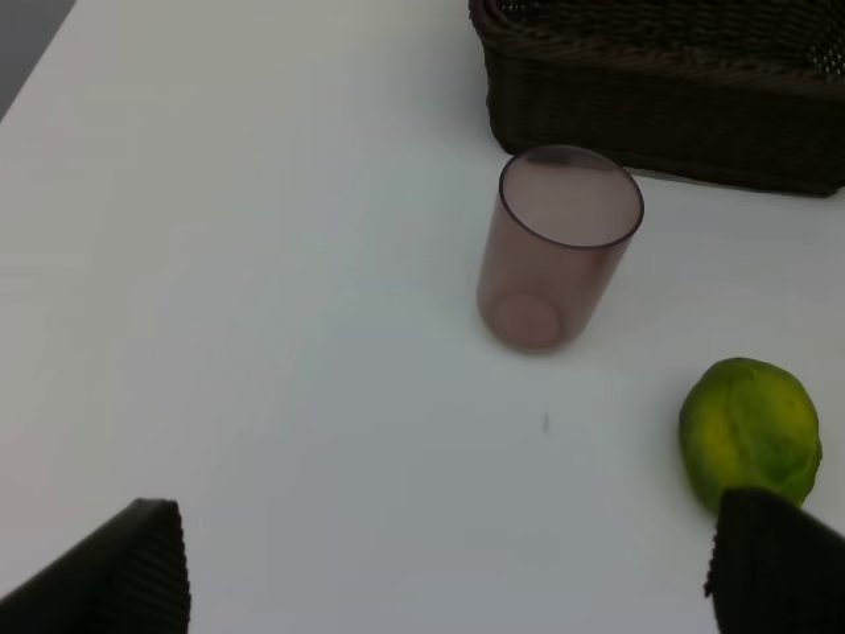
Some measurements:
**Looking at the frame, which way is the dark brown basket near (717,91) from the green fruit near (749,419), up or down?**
up

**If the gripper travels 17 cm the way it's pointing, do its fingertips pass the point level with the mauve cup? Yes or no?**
no

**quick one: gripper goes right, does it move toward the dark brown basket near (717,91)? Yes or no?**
yes

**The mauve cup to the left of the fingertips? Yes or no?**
no

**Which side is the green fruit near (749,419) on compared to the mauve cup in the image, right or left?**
right

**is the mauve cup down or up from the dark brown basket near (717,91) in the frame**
down

